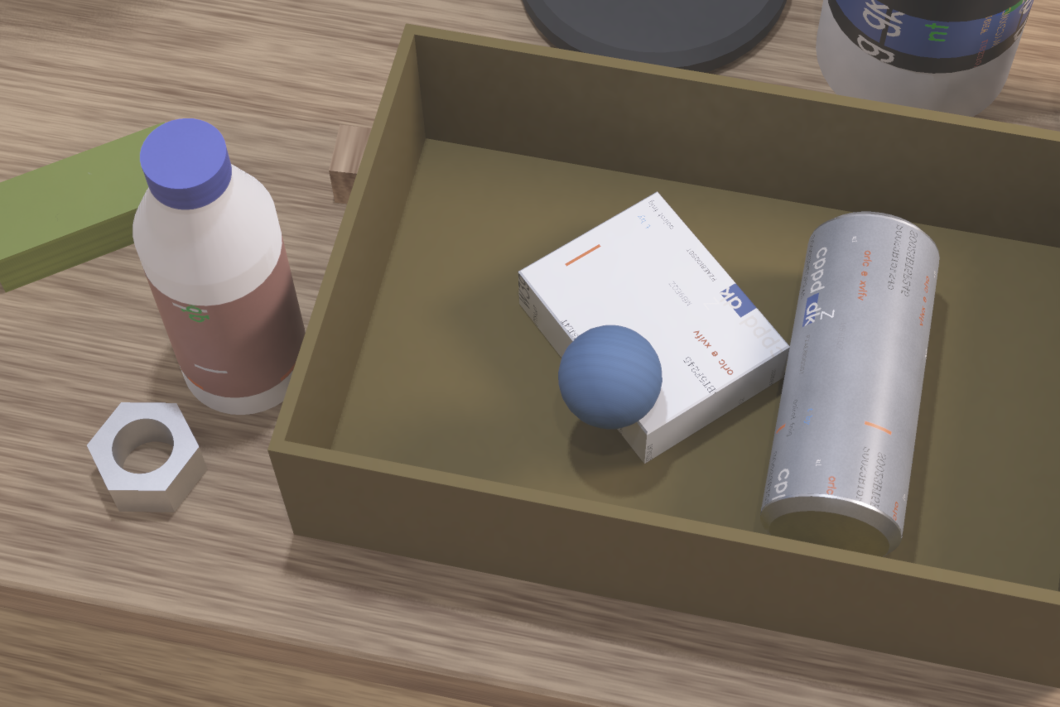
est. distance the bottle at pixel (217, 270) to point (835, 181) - 27.1 cm.
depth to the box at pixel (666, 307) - 74.6 cm.
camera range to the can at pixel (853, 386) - 69.6 cm.
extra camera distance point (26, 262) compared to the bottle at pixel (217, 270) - 11.1 cm.
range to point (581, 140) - 79.7 cm.
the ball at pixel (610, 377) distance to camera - 68.9 cm.
